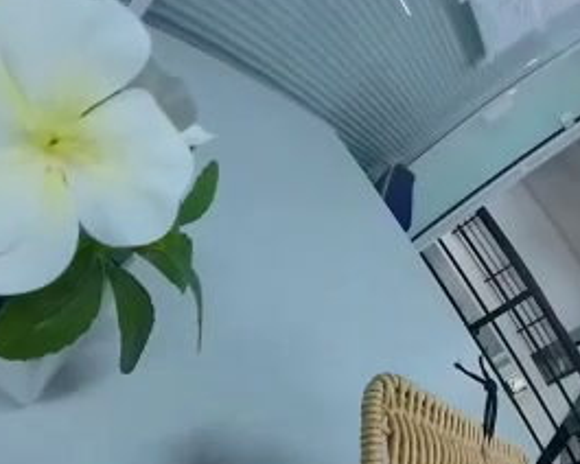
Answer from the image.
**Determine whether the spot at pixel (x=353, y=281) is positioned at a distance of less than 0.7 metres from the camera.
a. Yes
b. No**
a

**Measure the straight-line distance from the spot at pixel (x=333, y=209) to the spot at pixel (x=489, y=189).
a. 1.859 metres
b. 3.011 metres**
a

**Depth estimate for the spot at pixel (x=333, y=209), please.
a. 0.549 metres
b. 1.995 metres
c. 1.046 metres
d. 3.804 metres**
a

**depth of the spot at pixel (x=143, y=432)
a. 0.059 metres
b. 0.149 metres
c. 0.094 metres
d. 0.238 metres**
b

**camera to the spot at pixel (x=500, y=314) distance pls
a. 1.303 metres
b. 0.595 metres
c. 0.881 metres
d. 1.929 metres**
d

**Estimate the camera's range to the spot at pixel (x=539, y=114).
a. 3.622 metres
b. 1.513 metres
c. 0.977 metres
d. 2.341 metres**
b

